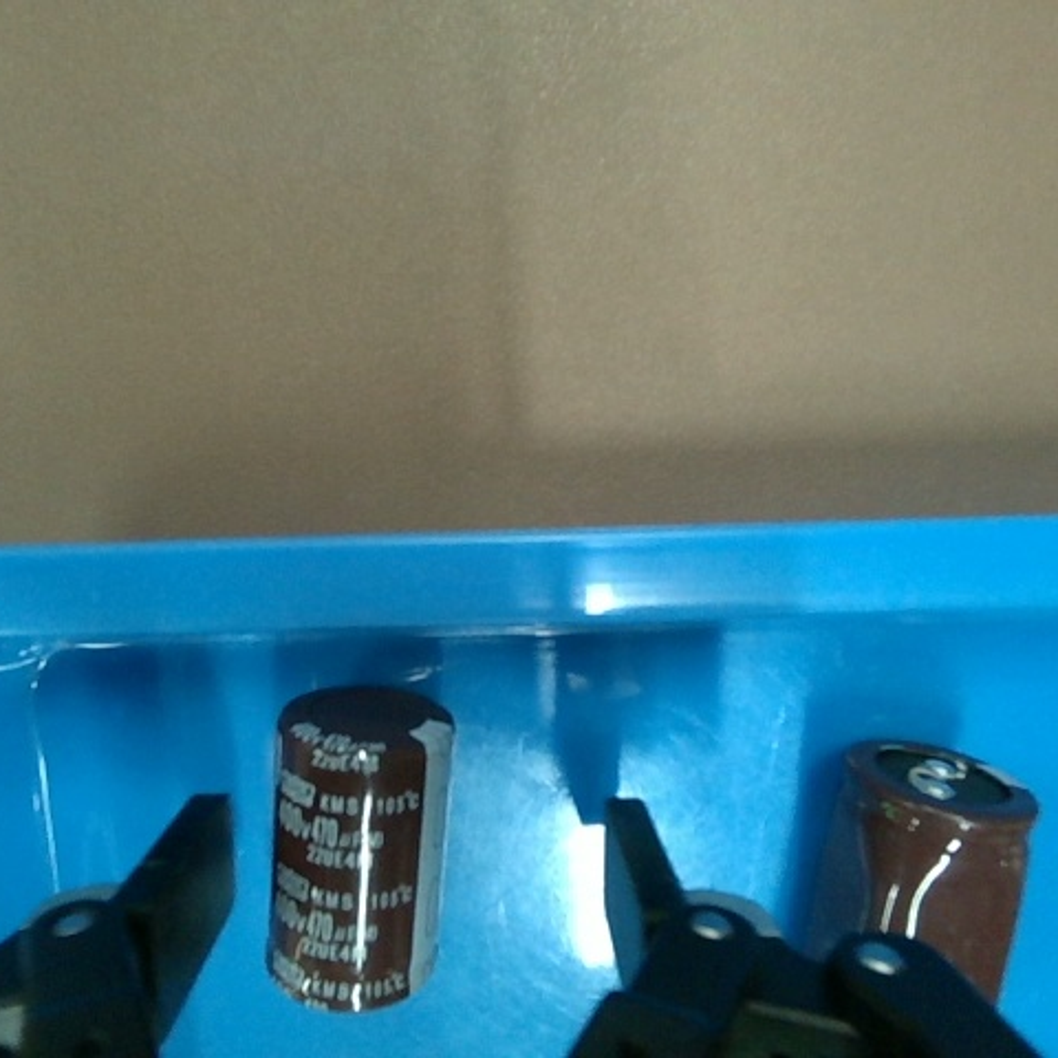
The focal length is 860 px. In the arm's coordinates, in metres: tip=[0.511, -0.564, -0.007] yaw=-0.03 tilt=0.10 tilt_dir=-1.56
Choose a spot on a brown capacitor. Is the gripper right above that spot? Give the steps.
Brown capacitor: pixel (358, 849)
Going straight down, the gripper lands at: (416, 861)
Offset right in the image ≈ -0.007 m
Offset up in the image ≈ 0.020 m
Image right, in the arm's axes = (cos(yaw), sin(yaw)) = (cos(-0.03), sin(-0.03)) = (1.000, -0.030)
Image up, in the arm's axes = (-sin(yaw), cos(yaw)) = (0.030, 1.000)
Move = offset right · image right + offset up · image up = -0.007 · (1.000, -0.030) + 0.020 · (0.030, 1.000) = (-0.006, 0.020) m
Target = tip + move = (0.511, -0.564) + (-0.006, 0.020) = (0.505, -0.544) m
Length of the move = √((-0.006)² + 0.020²) = 0.021 m
Lined up (within 0.02 m)? 0.021 ≥ 0.02, so no
